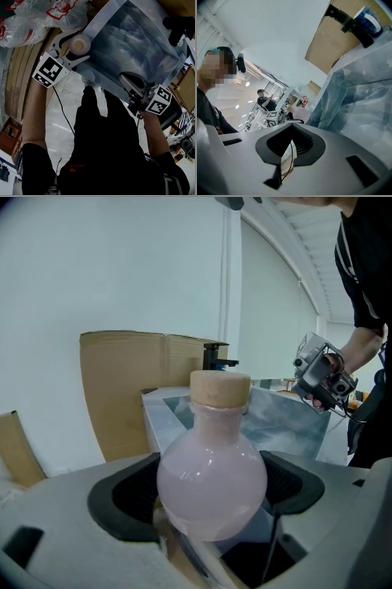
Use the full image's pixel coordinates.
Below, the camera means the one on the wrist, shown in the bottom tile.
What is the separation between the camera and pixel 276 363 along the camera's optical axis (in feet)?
4.030

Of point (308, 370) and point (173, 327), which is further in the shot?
point (173, 327)

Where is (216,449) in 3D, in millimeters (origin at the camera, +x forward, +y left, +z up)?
(70, -13, -36)

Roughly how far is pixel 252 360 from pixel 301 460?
3.619ft

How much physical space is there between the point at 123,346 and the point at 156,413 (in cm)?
28.7

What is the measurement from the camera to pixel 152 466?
0.080m

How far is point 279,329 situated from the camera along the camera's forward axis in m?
1.127

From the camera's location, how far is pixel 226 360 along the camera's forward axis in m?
0.375

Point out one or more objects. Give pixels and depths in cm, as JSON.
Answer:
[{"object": "cork stopper", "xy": [219, 389], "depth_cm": 6.3}, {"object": "round pale pink bottle", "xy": [212, 472], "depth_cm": 6.3}]

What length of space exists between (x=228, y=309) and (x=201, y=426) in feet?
2.165

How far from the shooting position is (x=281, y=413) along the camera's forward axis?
1.314 ft

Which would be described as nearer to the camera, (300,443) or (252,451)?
(252,451)

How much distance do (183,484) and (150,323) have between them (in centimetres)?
49.9

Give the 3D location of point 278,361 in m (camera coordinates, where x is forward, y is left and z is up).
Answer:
(1.248, -0.994, 0.389)

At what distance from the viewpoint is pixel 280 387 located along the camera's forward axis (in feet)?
4.843

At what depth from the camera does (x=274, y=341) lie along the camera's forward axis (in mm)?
1128

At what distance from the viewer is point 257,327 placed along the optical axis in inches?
37.54
